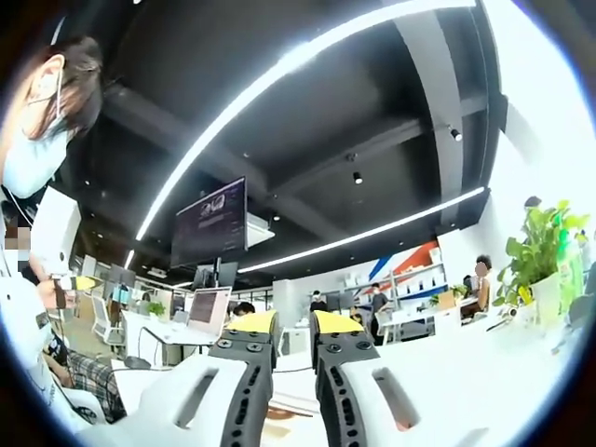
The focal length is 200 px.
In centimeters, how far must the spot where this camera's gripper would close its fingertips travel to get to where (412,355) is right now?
77.8

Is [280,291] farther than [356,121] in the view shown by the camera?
Yes

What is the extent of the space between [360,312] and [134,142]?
19.978ft

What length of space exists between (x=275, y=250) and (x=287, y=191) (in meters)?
2.173

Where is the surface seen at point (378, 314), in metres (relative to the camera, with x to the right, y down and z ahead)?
(1.905, 2.082, 3.873)

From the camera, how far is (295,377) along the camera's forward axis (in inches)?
20.95

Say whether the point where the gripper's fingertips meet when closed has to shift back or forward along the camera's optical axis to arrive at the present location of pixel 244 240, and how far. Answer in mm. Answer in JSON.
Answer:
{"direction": "forward", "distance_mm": 645}

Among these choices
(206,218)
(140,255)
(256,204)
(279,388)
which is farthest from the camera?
(140,255)

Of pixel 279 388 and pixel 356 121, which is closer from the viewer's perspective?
pixel 279 388

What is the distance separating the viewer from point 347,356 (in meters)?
0.063

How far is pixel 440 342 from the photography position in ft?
1.908

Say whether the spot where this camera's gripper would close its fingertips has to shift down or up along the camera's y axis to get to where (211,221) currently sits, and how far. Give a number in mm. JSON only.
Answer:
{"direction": "up", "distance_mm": 66}

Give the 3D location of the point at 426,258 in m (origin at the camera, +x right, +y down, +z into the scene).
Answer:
(3.523, 0.940, 4.358)

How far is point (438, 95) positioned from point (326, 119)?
1501mm

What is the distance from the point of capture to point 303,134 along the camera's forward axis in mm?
2513

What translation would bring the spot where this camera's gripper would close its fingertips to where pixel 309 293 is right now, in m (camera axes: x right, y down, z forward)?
(0.421, 2.062, 5.516)

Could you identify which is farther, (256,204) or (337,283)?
(337,283)

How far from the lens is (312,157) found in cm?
285.0

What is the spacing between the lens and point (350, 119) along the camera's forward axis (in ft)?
7.501

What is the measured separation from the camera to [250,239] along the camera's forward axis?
3.856m

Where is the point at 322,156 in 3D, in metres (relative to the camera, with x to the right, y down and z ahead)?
(0.401, -0.971, 2.751)

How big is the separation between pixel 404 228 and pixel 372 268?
1646 millimetres

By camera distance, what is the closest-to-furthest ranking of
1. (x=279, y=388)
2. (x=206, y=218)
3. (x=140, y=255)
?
(x=279, y=388) < (x=206, y=218) < (x=140, y=255)

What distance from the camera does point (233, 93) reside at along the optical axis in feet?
6.191

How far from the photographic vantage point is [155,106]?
71.28 inches

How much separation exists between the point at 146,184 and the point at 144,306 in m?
2.160

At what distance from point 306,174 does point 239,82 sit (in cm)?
165.6
